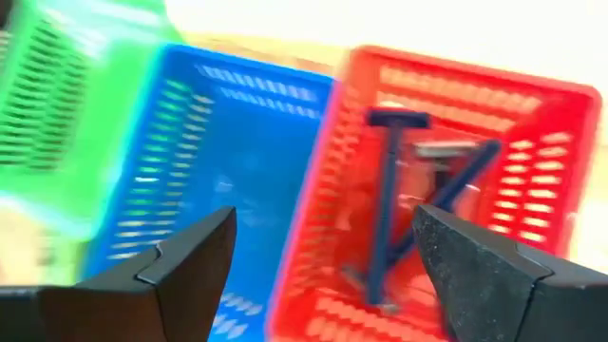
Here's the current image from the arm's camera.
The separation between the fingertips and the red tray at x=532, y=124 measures 13.3 cm.
